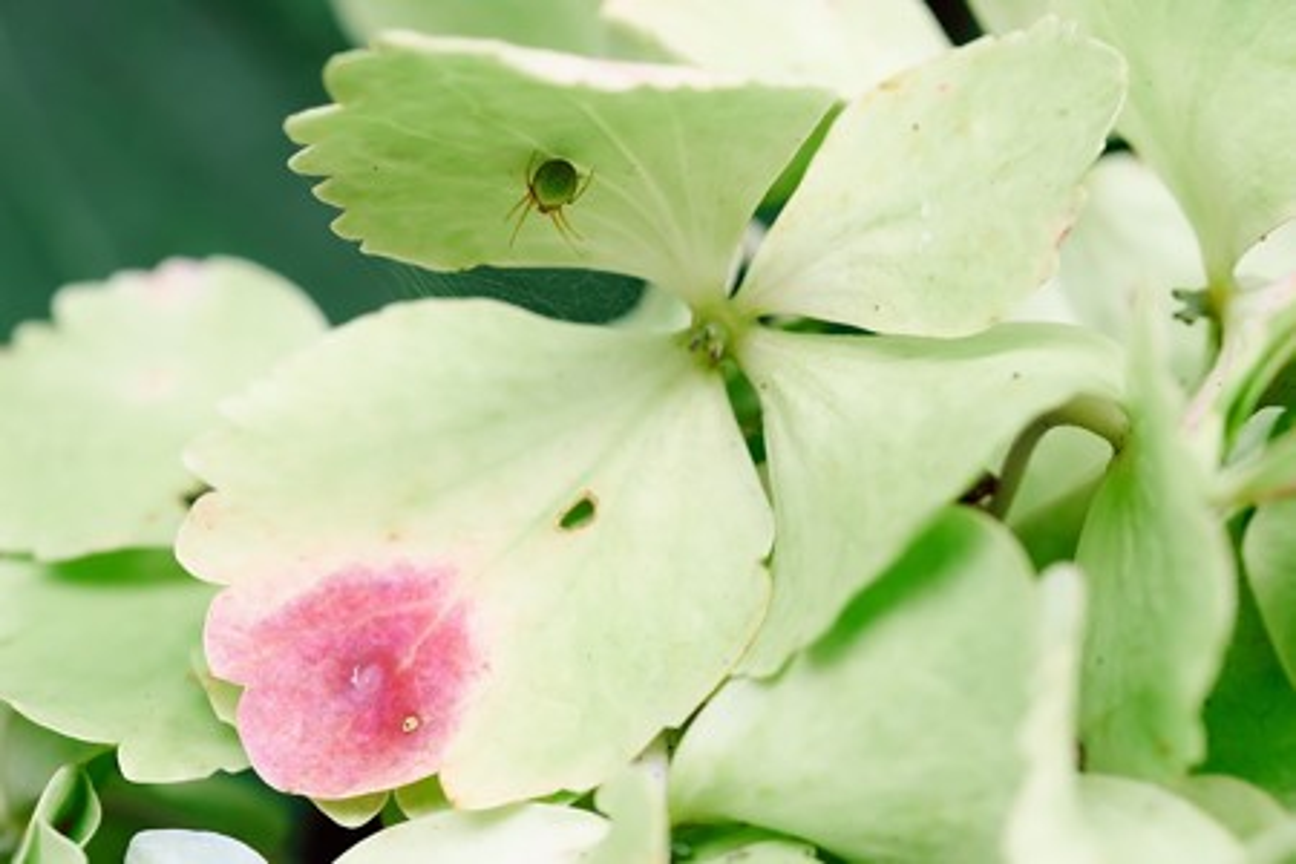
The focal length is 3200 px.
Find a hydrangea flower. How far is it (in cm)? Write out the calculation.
Location: (620, 456)
Endpoints: (214, 672), (1113, 59)
Apparent size = √((1113 - 214)² + (672 - 59)²) = 1088 px
Actual size ≈ 5.8 cm
Distance = focal length × actual size / apparent size = 3200 × 5.8 / 1088 = 17.1 cm
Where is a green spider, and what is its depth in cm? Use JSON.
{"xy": [551, 194], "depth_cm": 17.3}
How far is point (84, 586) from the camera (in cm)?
19.9
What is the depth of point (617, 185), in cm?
17.3
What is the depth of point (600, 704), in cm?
16.8
